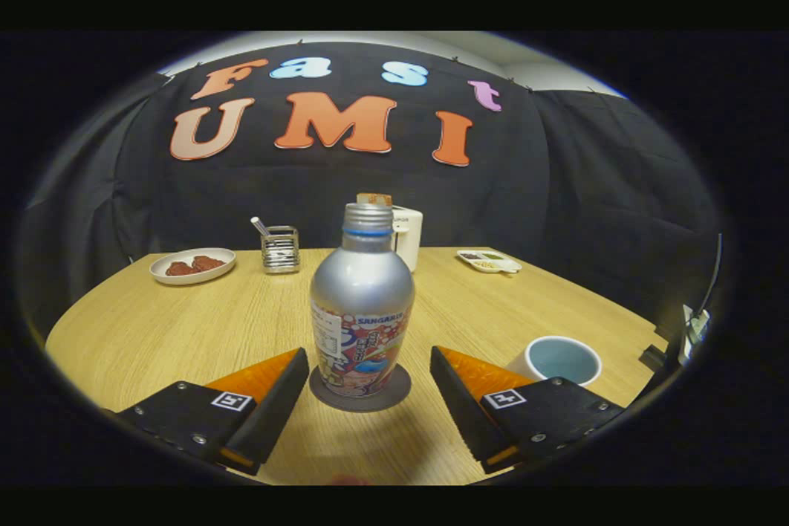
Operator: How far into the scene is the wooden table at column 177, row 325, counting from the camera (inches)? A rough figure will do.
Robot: About 12 inches
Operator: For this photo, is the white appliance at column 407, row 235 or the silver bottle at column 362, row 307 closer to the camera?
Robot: The silver bottle
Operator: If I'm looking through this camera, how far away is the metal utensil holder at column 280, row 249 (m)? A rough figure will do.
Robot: About 0.53 meters
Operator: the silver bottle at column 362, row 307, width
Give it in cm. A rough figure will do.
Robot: About 7 centimeters
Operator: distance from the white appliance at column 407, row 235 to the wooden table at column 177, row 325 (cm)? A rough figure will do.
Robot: About 48 centimeters
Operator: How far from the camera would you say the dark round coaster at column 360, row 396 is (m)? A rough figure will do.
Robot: About 0.21 meters
